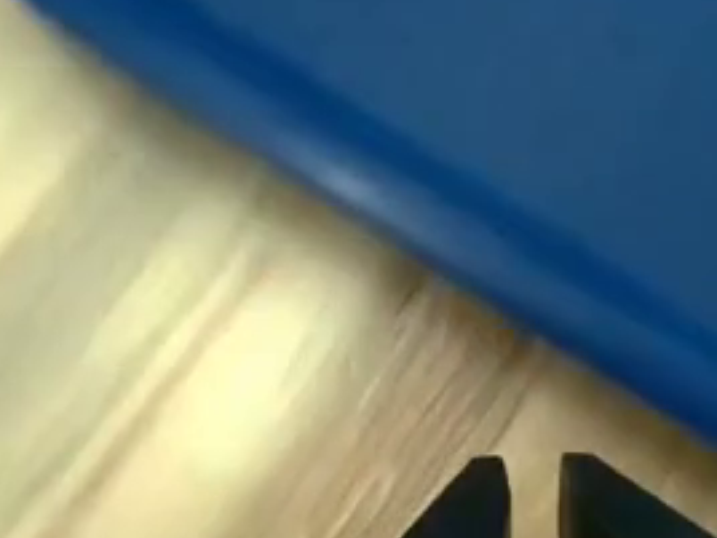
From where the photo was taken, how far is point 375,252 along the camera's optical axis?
0.15m

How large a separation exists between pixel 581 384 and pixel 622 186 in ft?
0.12

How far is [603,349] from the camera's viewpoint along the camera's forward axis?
0.13 m

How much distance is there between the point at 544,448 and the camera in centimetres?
14.0

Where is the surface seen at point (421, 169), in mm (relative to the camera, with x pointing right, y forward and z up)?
(11, 153, 17)

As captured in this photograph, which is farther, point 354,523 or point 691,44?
point 691,44

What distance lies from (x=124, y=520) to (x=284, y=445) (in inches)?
1.09

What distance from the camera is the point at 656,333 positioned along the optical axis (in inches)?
5.00

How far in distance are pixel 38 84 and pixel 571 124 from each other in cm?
9.4

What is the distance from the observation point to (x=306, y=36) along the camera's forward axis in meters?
0.16

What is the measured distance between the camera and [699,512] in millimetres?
136

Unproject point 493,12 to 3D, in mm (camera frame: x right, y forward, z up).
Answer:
(25, 162, 47)

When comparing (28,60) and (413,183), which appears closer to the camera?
(413,183)

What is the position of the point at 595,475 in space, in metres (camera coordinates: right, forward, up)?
(0.027, 0.095, -0.023)

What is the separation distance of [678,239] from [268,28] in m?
0.08

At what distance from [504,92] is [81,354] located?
86 millimetres

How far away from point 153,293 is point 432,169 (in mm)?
52

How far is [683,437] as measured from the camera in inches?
5.50

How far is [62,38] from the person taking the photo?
164 mm

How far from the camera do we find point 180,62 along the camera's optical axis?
0.14 metres
